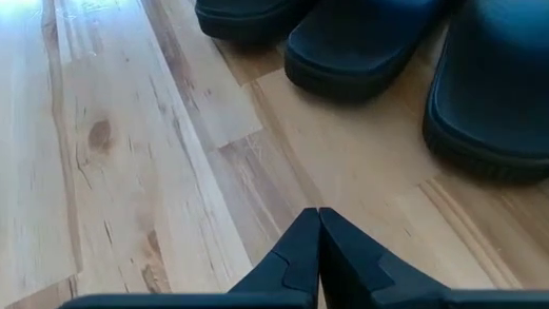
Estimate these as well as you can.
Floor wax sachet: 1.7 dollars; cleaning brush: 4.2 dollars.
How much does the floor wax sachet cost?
1.7 dollars
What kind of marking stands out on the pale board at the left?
A dark brown wood knot
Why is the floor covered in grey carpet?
It isn't carpet; it's wood flooring.
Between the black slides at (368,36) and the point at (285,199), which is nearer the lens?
the point at (285,199)
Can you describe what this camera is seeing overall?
The camera looks down at a light wood floor with visible grain and knots. Several dark, rounded-ended items that look like footwear sit along the top and right. Black gripper parts poke in at the bottom, and bright light reflects off the floor at the upper left.
